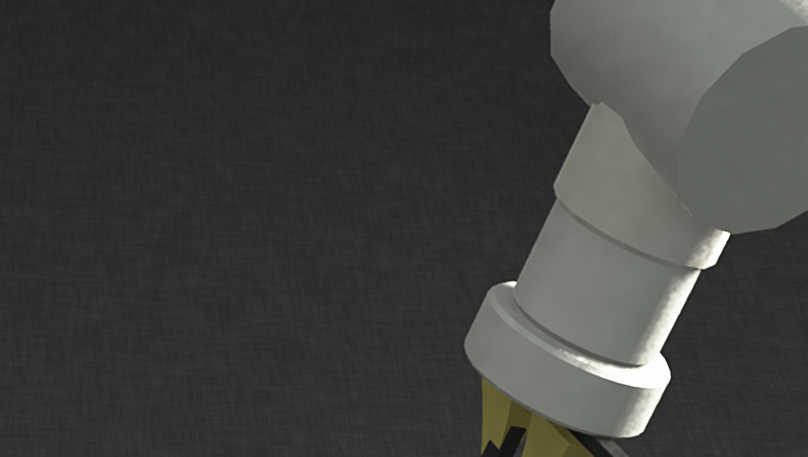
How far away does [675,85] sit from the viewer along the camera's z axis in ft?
2.294

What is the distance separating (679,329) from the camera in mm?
3081

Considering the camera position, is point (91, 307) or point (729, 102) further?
point (91, 307)

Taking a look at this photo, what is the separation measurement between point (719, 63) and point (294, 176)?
2621 mm

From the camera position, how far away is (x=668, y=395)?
293.9 cm

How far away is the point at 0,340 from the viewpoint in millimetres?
2833

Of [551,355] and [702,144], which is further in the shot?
[551,355]

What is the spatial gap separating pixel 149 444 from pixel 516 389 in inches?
78.45

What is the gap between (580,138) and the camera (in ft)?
2.485

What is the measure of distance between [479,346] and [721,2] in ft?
0.544

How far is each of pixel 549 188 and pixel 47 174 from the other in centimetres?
84.8

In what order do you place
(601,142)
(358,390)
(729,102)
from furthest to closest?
1. (358,390)
2. (601,142)
3. (729,102)

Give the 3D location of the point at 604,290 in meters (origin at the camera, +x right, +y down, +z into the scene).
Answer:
(0.076, 0.024, 0.745)

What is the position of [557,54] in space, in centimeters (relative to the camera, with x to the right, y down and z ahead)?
(6.1, -6.8, 77.2)

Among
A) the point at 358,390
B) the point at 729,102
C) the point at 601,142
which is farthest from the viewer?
the point at 358,390

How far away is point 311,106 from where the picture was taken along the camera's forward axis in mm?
3487

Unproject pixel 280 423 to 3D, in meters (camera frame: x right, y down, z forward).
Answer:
(-0.174, 0.275, 2.767)

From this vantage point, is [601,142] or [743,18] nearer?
[743,18]

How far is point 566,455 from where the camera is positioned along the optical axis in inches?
30.08

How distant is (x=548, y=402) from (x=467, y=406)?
2113mm

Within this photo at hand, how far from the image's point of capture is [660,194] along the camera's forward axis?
28.74 inches

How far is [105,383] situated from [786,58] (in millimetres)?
2184

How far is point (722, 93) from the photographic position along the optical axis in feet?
2.265
